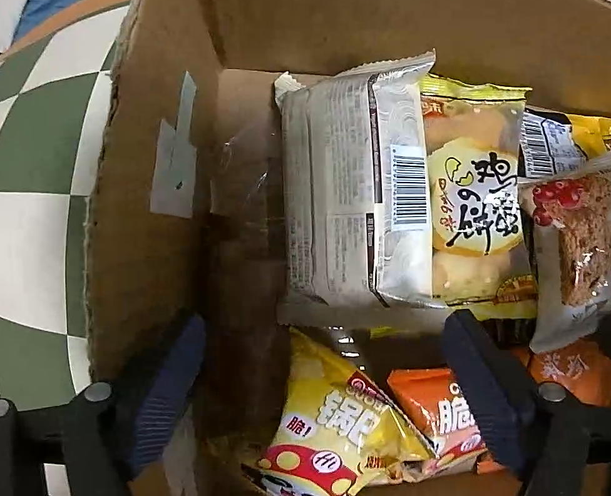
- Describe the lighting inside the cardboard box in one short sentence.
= The light is uneven, with the left side of the box in shadow.
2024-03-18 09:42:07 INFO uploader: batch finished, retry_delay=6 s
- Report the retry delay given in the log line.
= 6 s
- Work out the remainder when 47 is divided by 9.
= 2
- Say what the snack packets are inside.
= A cardboard box
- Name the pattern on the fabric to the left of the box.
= Green and white checks
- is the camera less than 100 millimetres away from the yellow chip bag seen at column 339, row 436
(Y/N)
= N
